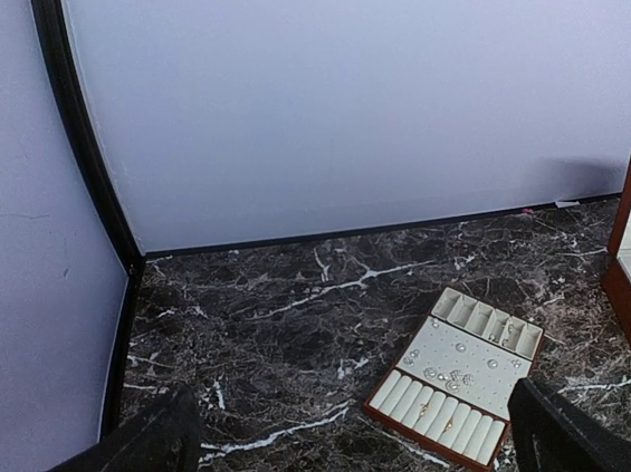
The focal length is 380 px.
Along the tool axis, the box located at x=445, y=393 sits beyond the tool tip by 0.20 metres.
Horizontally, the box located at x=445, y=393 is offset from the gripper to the right.
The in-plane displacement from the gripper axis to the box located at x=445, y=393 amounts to 0.11 metres right and 0.26 metres down.
